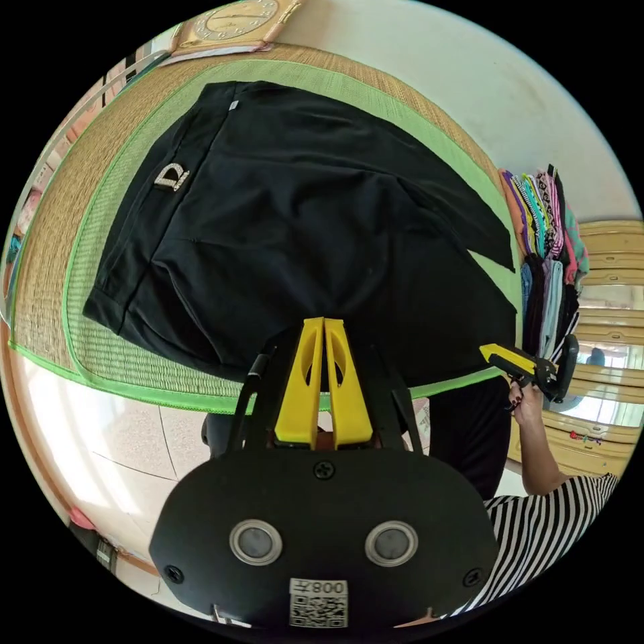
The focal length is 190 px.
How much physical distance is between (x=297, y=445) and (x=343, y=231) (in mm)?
202

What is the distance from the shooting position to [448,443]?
1.207ft

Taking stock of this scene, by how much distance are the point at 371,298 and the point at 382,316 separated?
1.01 inches

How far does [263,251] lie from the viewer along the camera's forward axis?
0.542ft

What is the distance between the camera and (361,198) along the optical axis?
0.199 m

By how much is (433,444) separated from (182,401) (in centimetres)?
55.7

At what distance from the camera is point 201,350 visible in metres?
0.148

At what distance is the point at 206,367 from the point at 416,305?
0.257 metres

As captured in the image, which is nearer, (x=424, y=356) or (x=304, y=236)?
(x=304, y=236)

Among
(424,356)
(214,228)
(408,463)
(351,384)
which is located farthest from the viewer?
(424,356)

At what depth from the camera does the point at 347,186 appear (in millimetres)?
190

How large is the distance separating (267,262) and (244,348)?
83 mm

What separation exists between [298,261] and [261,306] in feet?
0.182

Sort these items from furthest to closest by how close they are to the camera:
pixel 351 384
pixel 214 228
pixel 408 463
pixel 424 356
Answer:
pixel 424 356, pixel 214 228, pixel 351 384, pixel 408 463

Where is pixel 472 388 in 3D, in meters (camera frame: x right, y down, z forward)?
(0.371, 0.156, 0.379)

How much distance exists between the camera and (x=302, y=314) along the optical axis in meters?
0.179

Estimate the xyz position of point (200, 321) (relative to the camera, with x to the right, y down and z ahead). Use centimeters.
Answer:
(-11.5, -0.6, 14.9)

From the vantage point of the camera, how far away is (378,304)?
0.213 meters

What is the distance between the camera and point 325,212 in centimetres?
18.4

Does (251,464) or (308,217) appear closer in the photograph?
(251,464)

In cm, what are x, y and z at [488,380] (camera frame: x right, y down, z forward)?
(41.9, 13.6, 36.7)

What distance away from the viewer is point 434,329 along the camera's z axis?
25.3 cm

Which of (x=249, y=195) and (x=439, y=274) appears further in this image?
(x=439, y=274)
